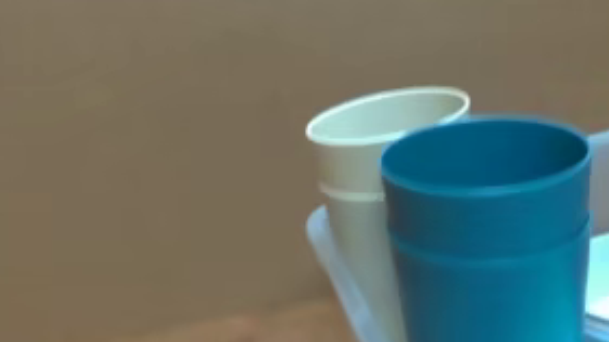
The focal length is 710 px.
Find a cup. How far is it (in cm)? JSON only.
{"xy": [482, 234], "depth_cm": 27.1}
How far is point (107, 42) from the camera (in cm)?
56.2
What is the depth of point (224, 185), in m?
0.607
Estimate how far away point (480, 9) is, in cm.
58.0
